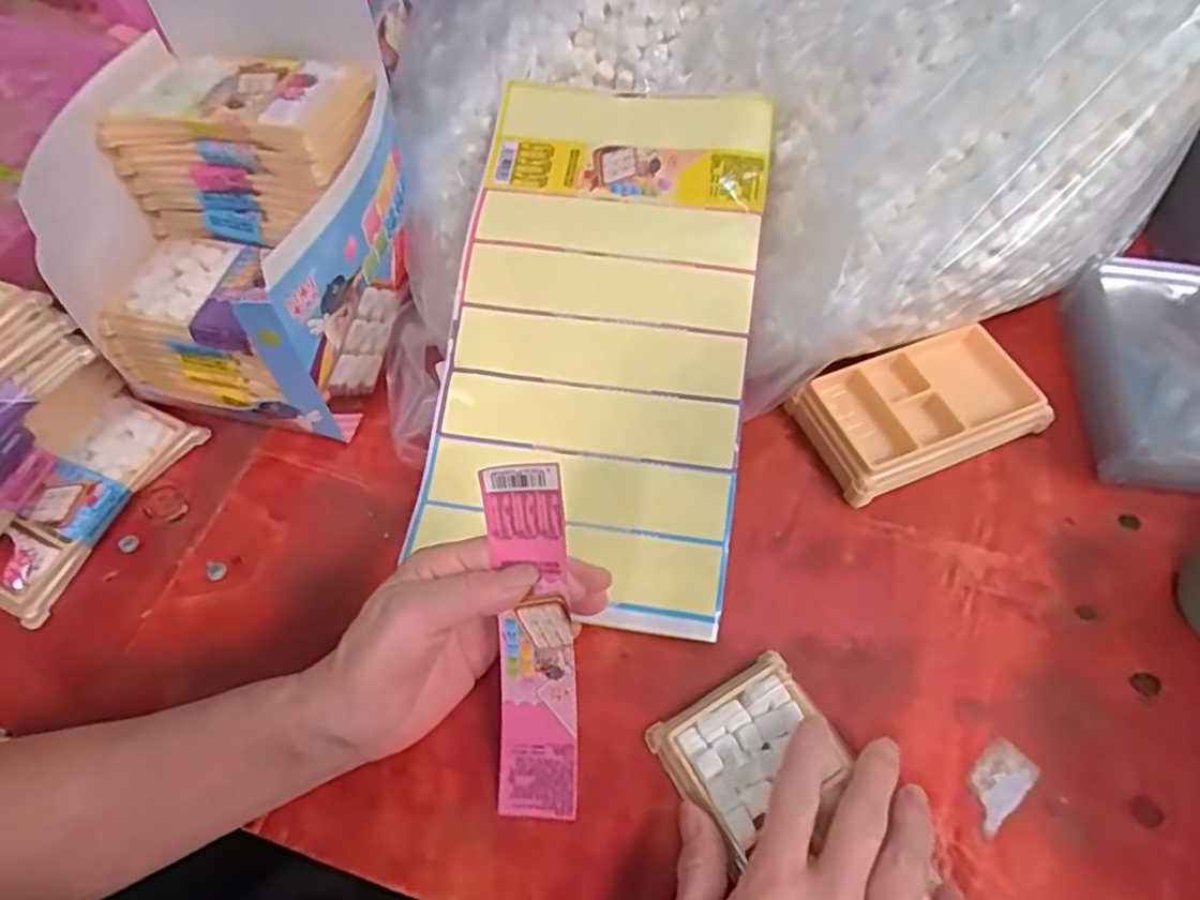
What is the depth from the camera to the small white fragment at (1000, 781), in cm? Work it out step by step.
Opposite edges: (1037, 765), (984, 833)
Physical span across the view ≈ 4.1 cm
Span in pixels = √((1037 − 984)² + (833 − 765)²) = 86 px
Focal length ≈ 720 px
Distance = focal length × physical span / span in pixels = 720 × 4.1 / 86 = 34.3 cm
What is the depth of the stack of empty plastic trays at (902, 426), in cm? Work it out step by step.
Opposite edges: (817, 452), (1019, 367)
Physical span across the view ≈ 13.4 cm
Span in pixels = √((1019 − 817)² + (452 − 367)²) = 219 px
Distance = focal length × physical span / span in pixels = 720 × 13.4 / 219 = 44.1 cm
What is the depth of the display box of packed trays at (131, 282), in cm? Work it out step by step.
Opposite edges: (152, 33), (152, 401)
Physical span across the view ≈ 22.0 cm
Span in pixels = 401 − 33 = 368 px
Distance = focal length × physical span / span in pixels = 720 × 22.0 / 368 = 43.0 cm
